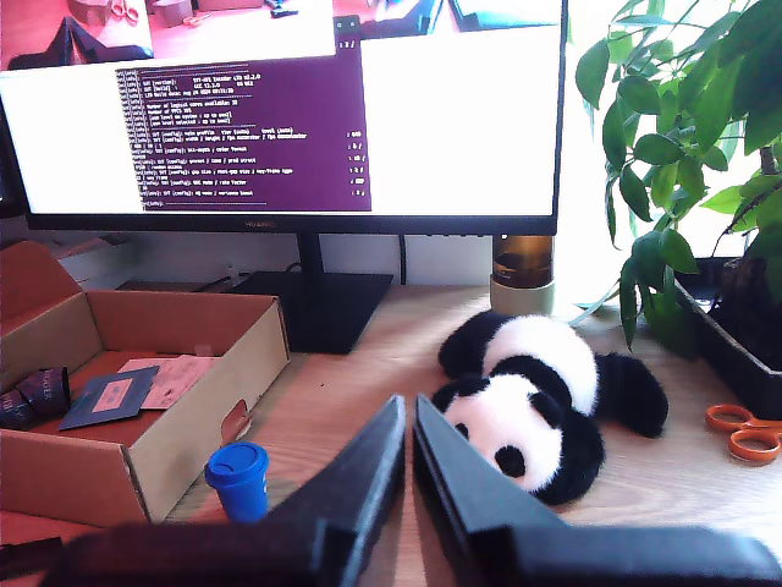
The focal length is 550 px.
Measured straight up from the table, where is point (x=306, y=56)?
About 25.8 centimeters.
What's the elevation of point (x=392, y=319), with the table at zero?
About 0.0 centimeters.
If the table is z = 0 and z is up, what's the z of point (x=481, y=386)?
About 6.5 centimeters.
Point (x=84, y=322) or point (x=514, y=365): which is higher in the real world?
Point (x=514, y=365).
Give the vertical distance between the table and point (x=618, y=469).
About 0.0 centimeters.
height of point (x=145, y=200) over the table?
About 13.8 centimeters.
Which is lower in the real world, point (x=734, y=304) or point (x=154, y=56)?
Point (x=734, y=304).
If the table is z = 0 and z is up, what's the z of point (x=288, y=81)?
About 24.0 centimeters.
